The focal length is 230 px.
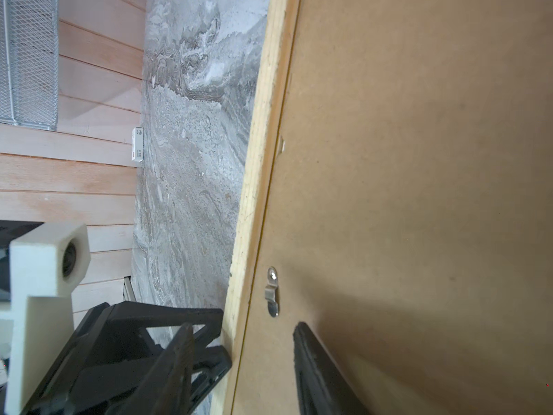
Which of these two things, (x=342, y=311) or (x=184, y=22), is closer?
(x=342, y=311)

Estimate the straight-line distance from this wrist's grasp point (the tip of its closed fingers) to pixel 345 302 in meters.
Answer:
0.043

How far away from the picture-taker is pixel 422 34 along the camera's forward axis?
0.076m

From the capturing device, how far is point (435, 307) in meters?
0.074

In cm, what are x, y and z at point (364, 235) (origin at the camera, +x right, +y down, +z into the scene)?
(3.1, 0.9, 8.9)

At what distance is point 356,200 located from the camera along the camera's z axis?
0.091 meters

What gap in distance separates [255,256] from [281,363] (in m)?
0.051

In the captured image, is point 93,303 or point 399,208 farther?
point 93,303

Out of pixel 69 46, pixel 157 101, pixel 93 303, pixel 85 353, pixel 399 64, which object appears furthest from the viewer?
pixel 93 303

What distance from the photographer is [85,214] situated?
473mm

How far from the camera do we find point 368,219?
0.088 m

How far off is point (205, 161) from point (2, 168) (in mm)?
477

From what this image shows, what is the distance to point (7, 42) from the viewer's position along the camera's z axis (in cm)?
30.7

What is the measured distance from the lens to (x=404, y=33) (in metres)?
0.080

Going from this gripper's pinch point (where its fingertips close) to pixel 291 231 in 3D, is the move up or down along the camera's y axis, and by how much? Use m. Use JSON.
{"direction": "up", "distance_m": 0.038}

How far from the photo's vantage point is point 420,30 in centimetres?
7.7

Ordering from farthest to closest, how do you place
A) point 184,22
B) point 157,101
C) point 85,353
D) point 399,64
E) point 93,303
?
point 93,303 > point 157,101 > point 184,22 > point 85,353 > point 399,64

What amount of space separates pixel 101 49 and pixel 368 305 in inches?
23.97

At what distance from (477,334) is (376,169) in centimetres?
4.9

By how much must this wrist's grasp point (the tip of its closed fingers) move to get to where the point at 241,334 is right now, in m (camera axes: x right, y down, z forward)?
(-0.007, 0.024, 0.048)

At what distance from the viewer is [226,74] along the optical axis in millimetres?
183

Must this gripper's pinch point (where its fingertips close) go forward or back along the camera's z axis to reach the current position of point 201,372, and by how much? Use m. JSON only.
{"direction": "forward", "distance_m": 0.040}

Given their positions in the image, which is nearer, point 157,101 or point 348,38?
point 348,38

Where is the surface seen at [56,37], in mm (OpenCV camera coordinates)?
(-386, -281, 348)

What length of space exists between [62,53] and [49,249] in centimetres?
50.9

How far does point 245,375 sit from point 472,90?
0.161m

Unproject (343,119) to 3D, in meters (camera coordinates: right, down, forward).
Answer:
(0.025, -0.032, 0.095)
